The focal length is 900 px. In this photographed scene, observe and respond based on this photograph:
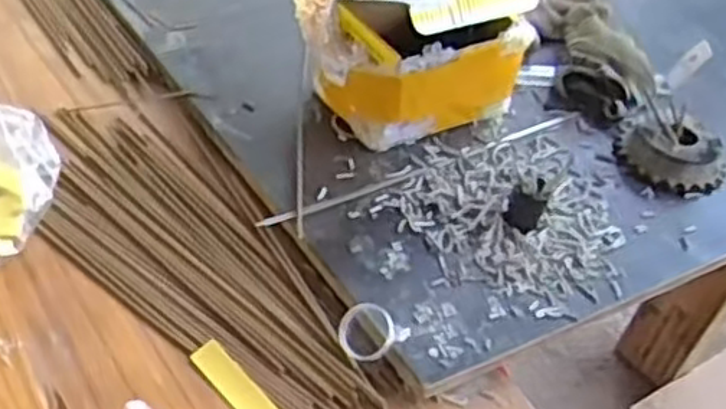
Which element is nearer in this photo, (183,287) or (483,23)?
(183,287)

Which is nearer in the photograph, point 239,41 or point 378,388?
point 378,388

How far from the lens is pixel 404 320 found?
2.033ft

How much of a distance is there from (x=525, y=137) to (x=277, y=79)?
0.220 m

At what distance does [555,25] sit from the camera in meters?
0.916

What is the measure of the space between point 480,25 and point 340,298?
0.924 ft

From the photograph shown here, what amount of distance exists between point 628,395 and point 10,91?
0.824m

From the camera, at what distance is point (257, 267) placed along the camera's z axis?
2.136ft

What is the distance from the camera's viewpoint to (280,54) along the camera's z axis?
817mm

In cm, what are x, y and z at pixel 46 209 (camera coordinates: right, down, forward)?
(-23.5, 0.4, 64.3)

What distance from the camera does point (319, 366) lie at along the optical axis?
23.42 inches

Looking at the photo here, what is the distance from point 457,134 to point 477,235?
12.4 centimetres

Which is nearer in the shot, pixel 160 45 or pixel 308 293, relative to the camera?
pixel 308 293

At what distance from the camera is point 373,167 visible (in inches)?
28.90

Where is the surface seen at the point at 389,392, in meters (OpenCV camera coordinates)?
(0.016, 0.122, 0.593)

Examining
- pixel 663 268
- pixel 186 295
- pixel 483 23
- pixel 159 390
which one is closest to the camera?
pixel 159 390

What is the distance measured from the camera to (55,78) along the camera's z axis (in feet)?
2.569

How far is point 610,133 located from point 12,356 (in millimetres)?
539

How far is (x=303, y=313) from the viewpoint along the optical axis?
62.4cm

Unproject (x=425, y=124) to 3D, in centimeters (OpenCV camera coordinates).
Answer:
(5.0, -6.7, 75.8)

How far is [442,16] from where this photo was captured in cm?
68.9

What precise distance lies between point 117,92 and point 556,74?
406mm

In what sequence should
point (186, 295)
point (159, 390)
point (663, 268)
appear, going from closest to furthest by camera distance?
1. point (159, 390)
2. point (186, 295)
3. point (663, 268)
